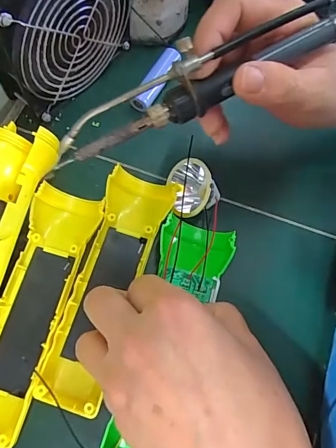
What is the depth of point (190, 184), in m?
0.27
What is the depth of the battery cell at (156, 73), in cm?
33.6
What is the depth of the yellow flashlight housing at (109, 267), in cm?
26.5
